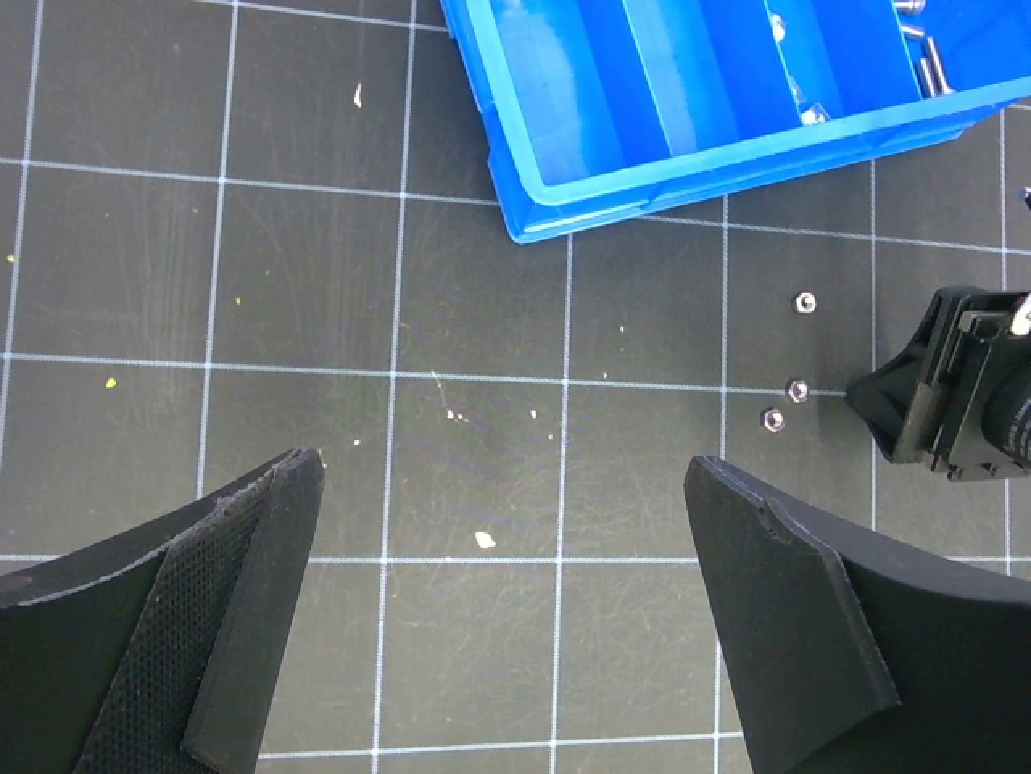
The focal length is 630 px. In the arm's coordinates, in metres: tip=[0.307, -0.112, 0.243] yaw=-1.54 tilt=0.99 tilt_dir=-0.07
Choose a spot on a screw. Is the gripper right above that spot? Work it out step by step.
Screw: at (796, 391)
Where the gripper would land: (446, 460)
Error right in the picture ≈ 0.228 m
Error up in the picture ≈ 0.044 m
Picture right, in the arm's axes = (cos(yaw), sin(yaw)) = (cos(-1.54), sin(-1.54)) = (0.031, -1.000)
Picture up, in the arm's axes = (-sin(yaw), cos(yaw)) = (1.000, 0.031)
Move = error right × picture right + error up × picture up = 0.228 × (0.031, -1.000) + 0.044 × (1.000, 0.031) = (0.051, -0.227) m
Target = tip + move = (0.307, -0.112) + (0.051, -0.227) = (0.358, -0.339) m
Distance to move = √(0.051² + (-0.227)²) = 0.233 m
Lined up (within 0.02 m)? 0.233 ≥ 0.02, so no
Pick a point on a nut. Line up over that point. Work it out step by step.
Nut: at (770, 418)
Where the gripper would land: (446, 460)
Error right in the picture ≈ 0.210 m
Error up in the picture ≈ 0.026 m
Picture right, in the arm's axes = (cos(yaw), sin(yaw)) = (cos(-1.54), sin(-1.54)) = (0.031, -1.000)
Picture up, in the arm's axes = (-sin(yaw), cos(yaw)) = (1.000, 0.031)
Move = error right × picture right + error up × picture up = 0.210 × (0.031, -1.000) + 0.026 × (1.000, 0.031) = (0.033, -0.209) m
Target = tip + move = (0.307, -0.112) + (0.033, -0.209) = (0.340, -0.321) m
Distance to move = √(0.033² + (-0.209)²) = 0.212 m
Lined up already (within 0.02 m)? 0.212 ≥ 0.02, so no
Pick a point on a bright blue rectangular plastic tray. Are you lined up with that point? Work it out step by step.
Bright blue rectangular plastic tray: at (624, 108)
Where the gripper would land: (446, 460)
Error right in the picture ≈ 0.104 m
Error up in the picture ≈ 0.210 m
Picture right, in the arm's axes = (cos(yaw), sin(yaw)) = (cos(-1.54), sin(-1.54)) = (0.031, -1.000)
Picture up, in the arm's axes = (-sin(yaw), cos(yaw)) = (1.000, 0.031)
Move = error right × picture right + error up × picture up = 0.104 × (0.031, -1.000) + 0.210 × (1.000, 0.031) = (0.213, -0.097) m
Target = tip + move = (0.307, -0.112) + (0.213, -0.097) = (0.520, -0.209) m
Distance to move = √(0.213² + (-0.097)²) = 0.234 m
Lined up (within 0.02 m)? 0.234 ≥ 0.02, so no
